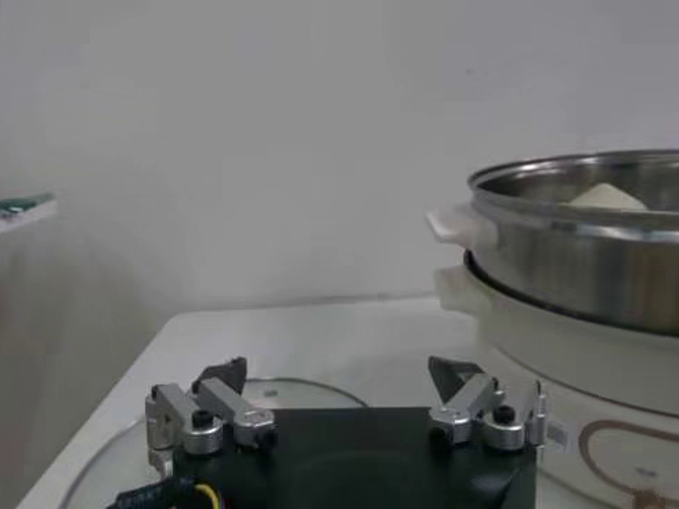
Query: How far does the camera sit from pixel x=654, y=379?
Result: Roughly 27.8 centimeters from the viewpoint.
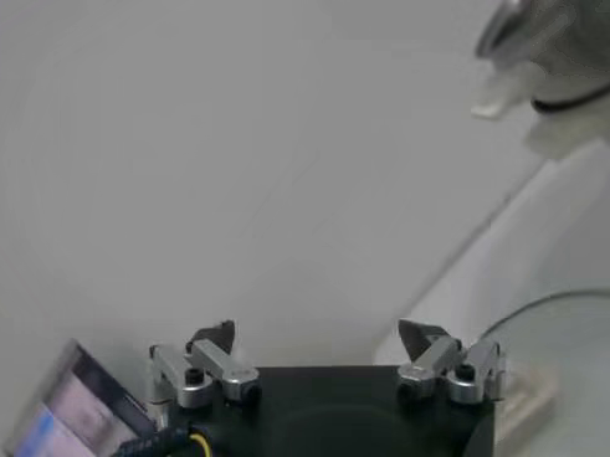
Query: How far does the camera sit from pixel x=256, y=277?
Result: Roughly 73.6 centimeters from the viewpoint.
